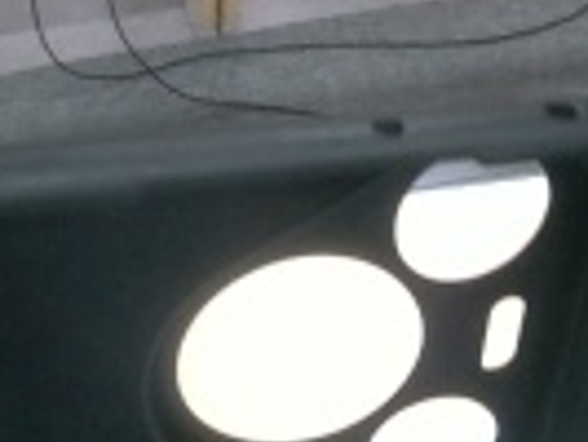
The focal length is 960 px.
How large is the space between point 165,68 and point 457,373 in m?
1.466

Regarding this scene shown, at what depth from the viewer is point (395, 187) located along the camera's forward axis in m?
0.080

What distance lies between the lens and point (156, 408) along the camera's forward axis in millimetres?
89

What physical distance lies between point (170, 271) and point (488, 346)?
0.108 ft

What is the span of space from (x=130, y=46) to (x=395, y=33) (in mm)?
444

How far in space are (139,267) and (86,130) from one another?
1382 millimetres

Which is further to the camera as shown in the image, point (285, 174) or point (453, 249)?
point (453, 249)

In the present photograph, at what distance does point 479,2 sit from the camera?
1.696m

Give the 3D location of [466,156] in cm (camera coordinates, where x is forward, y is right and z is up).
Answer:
(7.7, 1.3, 0.5)

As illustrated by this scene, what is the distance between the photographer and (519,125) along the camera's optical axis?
7.7cm

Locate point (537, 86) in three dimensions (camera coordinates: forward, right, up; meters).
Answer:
(1.551, 0.379, 0.215)

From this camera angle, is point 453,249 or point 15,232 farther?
point 453,249

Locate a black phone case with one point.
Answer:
(258, 426)

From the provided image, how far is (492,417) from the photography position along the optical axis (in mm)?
100

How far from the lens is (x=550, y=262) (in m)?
0.088

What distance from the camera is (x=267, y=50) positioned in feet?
5.131

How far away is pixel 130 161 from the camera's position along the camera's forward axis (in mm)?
76
